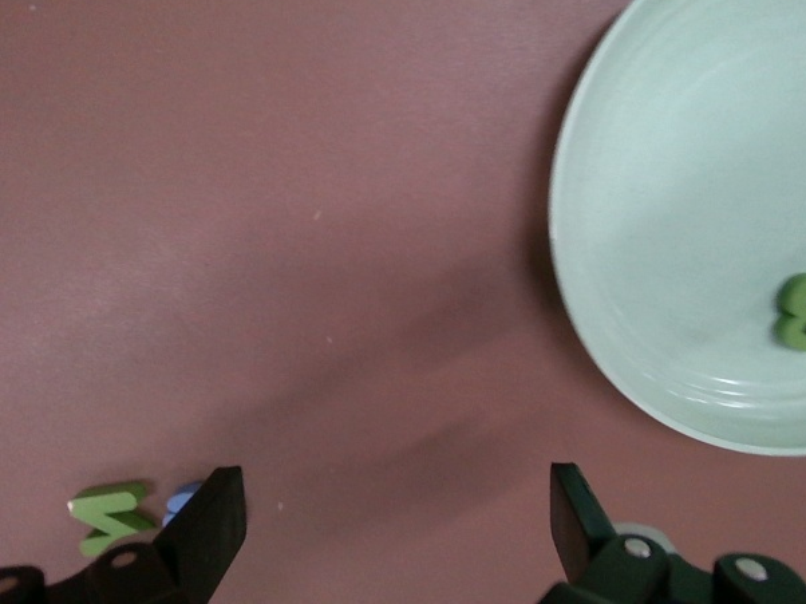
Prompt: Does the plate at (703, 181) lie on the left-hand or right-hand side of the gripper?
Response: Right!

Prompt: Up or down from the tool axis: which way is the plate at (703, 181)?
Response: The gripper should go up.

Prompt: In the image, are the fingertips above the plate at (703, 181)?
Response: No.

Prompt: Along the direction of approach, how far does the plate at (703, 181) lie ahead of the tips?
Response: 1.9 inches ahead.

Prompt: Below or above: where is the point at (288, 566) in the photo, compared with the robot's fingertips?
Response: The point at (288, 566) appears below the robot's fingertips in the photo.

